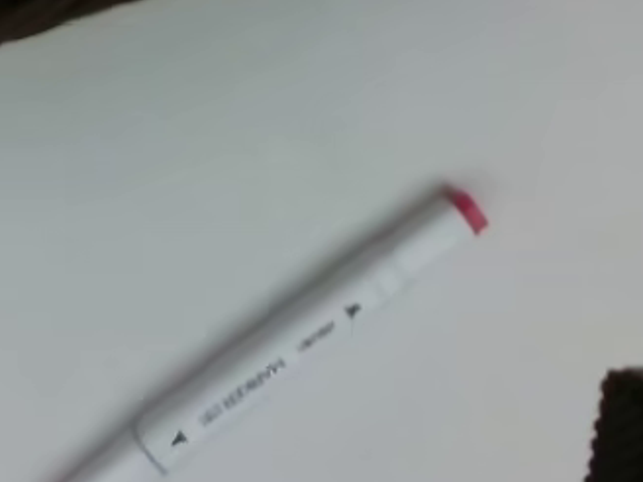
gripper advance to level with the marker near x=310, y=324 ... 6.8 inches
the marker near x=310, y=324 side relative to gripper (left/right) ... Right
